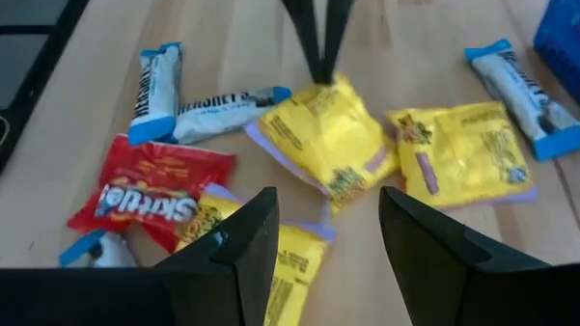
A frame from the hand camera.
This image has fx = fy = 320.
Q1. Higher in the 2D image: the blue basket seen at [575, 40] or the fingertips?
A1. The blue basket seen at [575, 40].

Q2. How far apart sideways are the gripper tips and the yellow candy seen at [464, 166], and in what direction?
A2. Right by 7.7 cm.

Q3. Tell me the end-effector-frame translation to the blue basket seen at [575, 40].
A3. Right by 15.9 cm; up by 5.1 cm; forward by 11.2 cm.

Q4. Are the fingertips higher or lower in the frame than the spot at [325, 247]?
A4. Higher.

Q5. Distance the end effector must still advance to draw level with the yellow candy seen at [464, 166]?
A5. ~6.5 cm.

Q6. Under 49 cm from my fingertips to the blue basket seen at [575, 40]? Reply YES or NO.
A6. YES.

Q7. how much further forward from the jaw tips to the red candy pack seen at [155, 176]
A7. ~7.6 cm.

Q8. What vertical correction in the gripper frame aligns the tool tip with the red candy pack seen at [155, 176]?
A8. Down by 2.6 cm.

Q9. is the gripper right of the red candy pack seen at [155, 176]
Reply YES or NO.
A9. YES.

